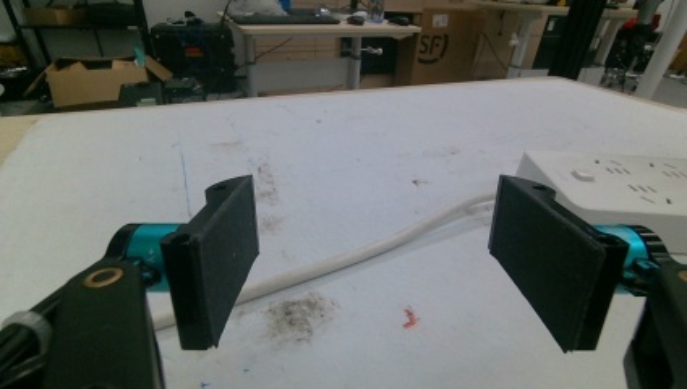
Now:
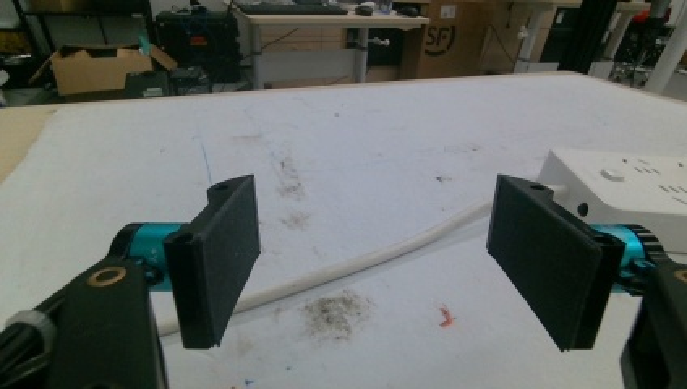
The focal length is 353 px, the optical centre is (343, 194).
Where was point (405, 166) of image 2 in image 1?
[382, 170]
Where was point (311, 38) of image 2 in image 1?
[305, 47]
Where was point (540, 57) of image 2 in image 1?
[533, 64]
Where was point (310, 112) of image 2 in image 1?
[292, 119]
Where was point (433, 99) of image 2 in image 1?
[416, 105]
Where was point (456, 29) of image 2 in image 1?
[448, 38]
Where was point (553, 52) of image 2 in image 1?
[544, 59]
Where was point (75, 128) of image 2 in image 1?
[55, 137]
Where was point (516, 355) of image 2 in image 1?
[477, 355]
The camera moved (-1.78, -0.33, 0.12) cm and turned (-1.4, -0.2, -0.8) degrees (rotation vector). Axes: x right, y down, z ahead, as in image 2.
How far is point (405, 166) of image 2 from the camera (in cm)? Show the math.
Match in image 1: (382, 170)
Lens distortion: small
Corrected for the turn = (382, 170) rotated by (1.4, 0.2, 0.8) degrees = (384, 162)
Parallax in x = 384 - 405 = -21 px
Pixels from centre = 384 - 343 = 41 px
Depth = (focal length * move right - pixels from centre * move ahead) / parallax = (353 * (-1.78) - 41 * 0.12) / (-21) = (-628.34 - 4.92) / (-21) = -633.26 / (-21) = 30.2 cm
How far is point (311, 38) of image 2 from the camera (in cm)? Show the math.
Match in image 1: (305, 47)
Lens distortion: small
Corrected for the turn = (305, 47) rotated by (1.4, 0.2, 0.8) degrees = (308, 36)
Parallax in x = 308 - 311 = -3 px, too small to triangulate
Depth: about 219.4 cm
